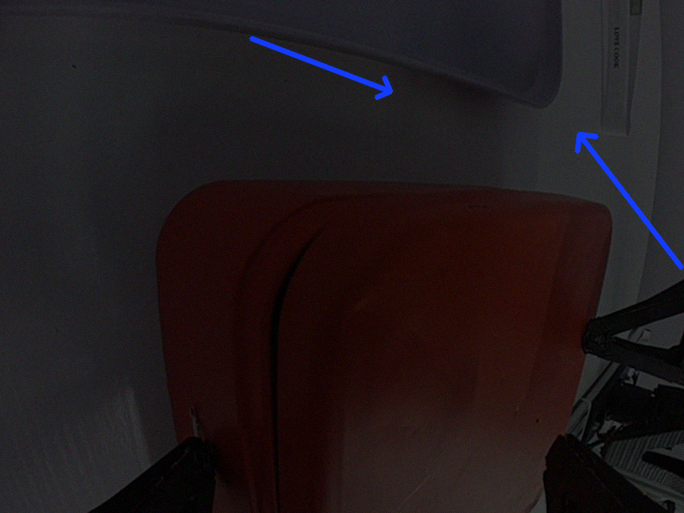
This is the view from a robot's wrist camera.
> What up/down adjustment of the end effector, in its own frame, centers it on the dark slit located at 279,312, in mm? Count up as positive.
48
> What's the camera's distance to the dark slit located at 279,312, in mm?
70
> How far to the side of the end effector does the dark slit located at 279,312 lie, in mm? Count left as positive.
17
